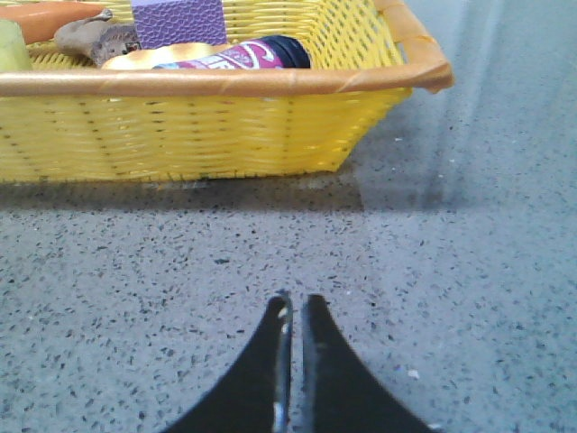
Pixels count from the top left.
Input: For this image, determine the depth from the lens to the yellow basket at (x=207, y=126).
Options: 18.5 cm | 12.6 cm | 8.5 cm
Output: 18.5 cm
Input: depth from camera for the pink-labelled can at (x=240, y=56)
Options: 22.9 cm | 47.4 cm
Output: 22.9 cm
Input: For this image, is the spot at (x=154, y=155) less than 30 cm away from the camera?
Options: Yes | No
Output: Yes
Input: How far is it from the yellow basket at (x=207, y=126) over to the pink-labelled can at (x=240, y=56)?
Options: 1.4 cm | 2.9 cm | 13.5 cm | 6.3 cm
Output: 6.3 cm
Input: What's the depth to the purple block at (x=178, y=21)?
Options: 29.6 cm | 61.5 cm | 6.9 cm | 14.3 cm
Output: 29.6 cm
